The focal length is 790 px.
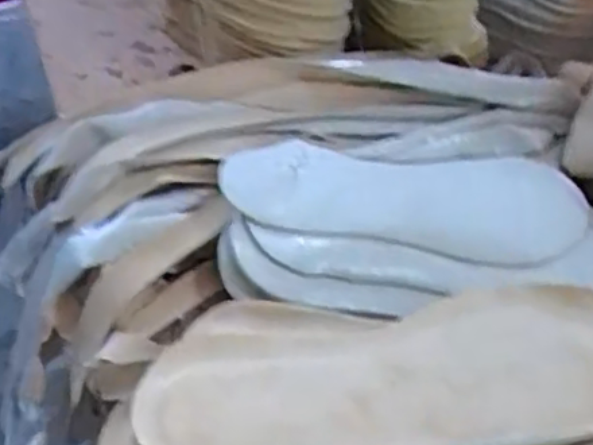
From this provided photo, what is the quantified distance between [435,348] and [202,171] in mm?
200

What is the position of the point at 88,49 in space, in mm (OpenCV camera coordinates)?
(-197, -164, 740)

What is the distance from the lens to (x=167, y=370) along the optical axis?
35.2 cm

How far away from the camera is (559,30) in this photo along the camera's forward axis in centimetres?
72.3

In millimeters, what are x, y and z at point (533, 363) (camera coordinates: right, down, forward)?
(109, 65, 370)

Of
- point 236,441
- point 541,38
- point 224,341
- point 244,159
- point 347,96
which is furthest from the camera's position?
point 541,38

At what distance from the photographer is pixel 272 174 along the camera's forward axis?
48.0 centimetres

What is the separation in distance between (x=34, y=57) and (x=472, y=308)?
145.3cm

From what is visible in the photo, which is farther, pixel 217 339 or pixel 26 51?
pixel 26 51

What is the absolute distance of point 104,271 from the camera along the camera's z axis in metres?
0.46

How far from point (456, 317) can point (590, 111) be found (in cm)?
25.7

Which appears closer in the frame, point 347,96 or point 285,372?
point 285,372

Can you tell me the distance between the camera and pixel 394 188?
50.1 cm

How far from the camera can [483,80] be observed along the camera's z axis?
59.3 cm

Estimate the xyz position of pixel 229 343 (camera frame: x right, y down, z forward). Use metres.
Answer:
(-0.031, 0.056, 0.365)

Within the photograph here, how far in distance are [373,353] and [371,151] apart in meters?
0.19

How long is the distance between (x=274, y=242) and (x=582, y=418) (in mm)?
184

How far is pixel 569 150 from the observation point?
0.55 metres

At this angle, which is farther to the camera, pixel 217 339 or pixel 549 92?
pixel 549 92

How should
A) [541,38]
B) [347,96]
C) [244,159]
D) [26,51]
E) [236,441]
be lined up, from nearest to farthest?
[236,441], [244,159], [347,96], [541,38], [26,51]

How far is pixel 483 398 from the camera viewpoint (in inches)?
13.99

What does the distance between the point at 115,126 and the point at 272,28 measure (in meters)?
0.14

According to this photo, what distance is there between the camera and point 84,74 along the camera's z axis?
0.68 metres
